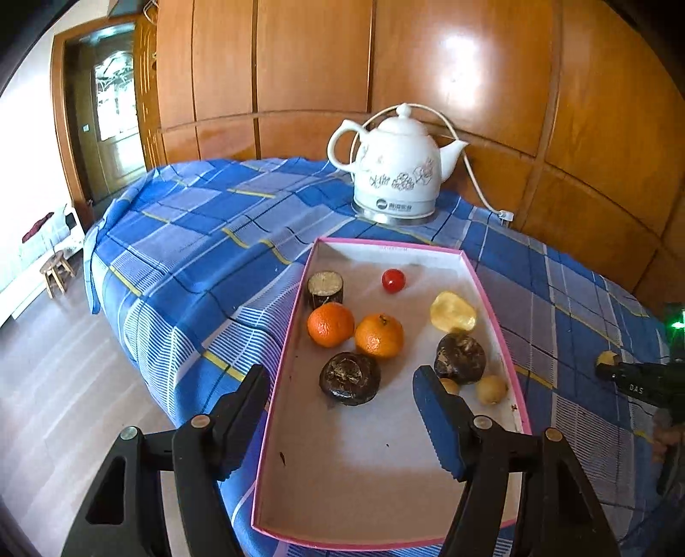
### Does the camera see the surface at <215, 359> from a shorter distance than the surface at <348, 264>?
Yes

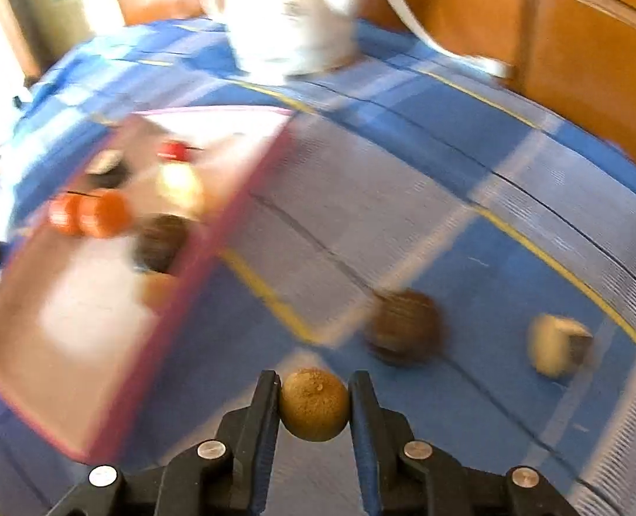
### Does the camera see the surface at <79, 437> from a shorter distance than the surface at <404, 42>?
Yes

